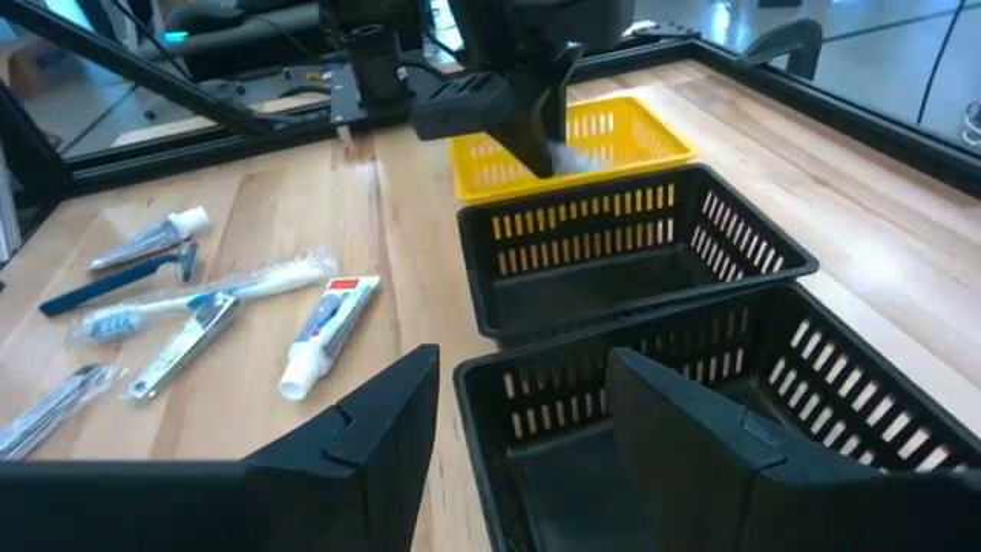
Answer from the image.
Query: Could you tell me whether the toothpaste tube at (x=314, y=350) would fit into a gap 6cm wide?
Result: Yes
Query: How far is the slim blue handle at (x=108, y=284) from where the picture was taken?
Result: Somewhere near 37.2cm.
Query: I want to know how far the black basket at (x=757, y=342) is from the slim blue handle at (x=108, y=284).
Result: Looks like 43.5cm.
